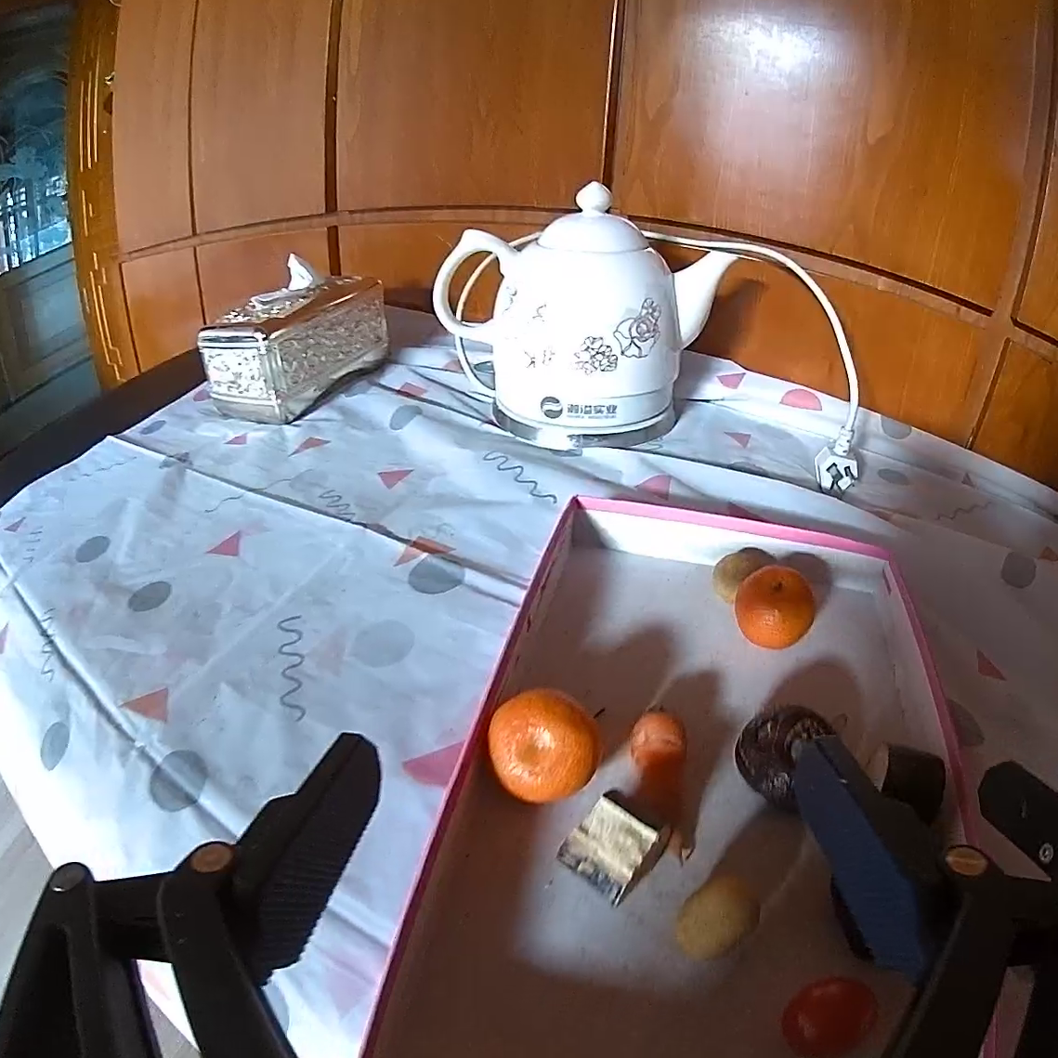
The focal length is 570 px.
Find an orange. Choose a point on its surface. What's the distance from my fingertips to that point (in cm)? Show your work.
Where the fingertips would meet: pixel (585, 724), depth: about 13.1 cm
Orange: pixel (542, 744), depth: about 18.3 cm
Forward = object depth - fingertip depth = 18.3 - 13.1 = 5.2 cm
Right of the fingertips: about -1.5 cm
Down from the fingertips: about 2.1 cm
Total distance = sqrt(forward^2 + right^2 + down^2) = sqrt(5.2^2 + (-1.5)^2 + 2.1^2) = 5.8 cm
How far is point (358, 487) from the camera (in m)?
0.369
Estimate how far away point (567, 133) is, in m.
0.432
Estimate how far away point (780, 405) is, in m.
0.465
